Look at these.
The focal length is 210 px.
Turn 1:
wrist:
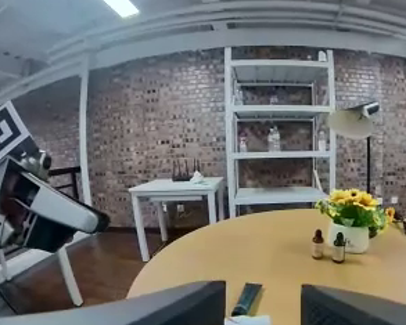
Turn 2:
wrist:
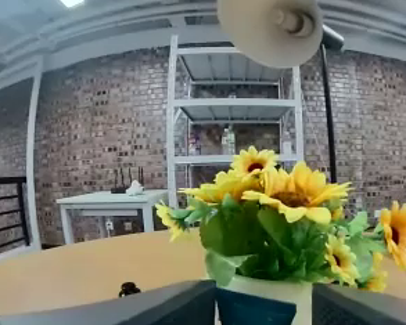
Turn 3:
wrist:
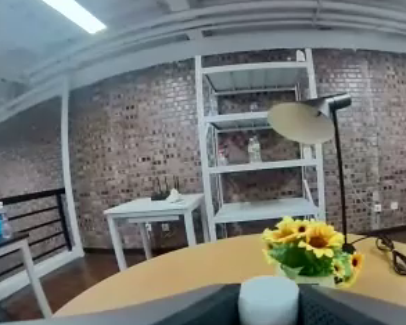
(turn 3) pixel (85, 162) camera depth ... 2.97 m.
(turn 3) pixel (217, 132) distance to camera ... 2.40 m.
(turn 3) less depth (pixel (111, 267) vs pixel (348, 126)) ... Pixel (348, 126).
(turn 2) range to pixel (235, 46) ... 0.31 m.
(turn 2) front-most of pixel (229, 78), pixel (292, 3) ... Pixel (292, 3).
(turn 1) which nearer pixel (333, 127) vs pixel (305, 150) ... Pixel (333, 127).
